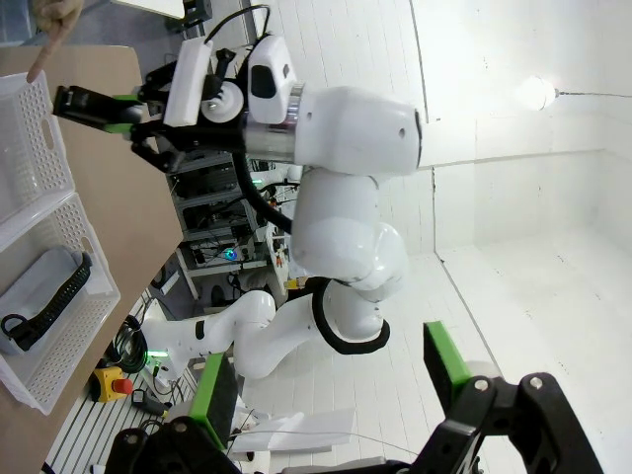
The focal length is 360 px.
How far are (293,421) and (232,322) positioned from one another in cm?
51.8

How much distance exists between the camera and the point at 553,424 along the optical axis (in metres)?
0.08

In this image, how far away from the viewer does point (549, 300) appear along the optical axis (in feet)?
9.31

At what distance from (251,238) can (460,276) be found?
7.474ft

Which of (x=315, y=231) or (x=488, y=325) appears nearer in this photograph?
(x=315, y=231)

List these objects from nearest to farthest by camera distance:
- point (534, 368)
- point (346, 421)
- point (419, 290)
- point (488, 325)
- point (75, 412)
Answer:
point (75, 412) < point (346, 421) < point (534, 368) < point (488, 325) < point (419, 290)

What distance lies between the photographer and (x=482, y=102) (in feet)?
10.71

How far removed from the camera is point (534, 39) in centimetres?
284.6

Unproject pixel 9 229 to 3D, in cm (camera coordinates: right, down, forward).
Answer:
(-42.1, -2.1, 37.4)

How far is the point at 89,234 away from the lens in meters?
0.51

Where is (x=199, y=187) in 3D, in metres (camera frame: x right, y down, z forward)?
(-0.843, -0.439, 2.631)

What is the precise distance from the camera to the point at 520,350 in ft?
8.18

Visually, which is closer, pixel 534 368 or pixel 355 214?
pixel 355 214

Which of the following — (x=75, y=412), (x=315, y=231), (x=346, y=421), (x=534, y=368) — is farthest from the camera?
(x=534, y=368)

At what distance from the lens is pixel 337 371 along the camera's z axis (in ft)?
9.49

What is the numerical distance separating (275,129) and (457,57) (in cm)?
362.7

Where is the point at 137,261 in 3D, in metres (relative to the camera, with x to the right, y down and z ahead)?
(-0.402, 0.039, 0.769)

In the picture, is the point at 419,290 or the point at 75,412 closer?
the point at 75,412

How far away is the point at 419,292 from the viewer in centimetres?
355.7

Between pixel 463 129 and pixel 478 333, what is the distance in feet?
6.83

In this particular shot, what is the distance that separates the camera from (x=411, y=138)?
32.7 centimetres

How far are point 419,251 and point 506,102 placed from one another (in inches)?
78.60

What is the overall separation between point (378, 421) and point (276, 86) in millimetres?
2552
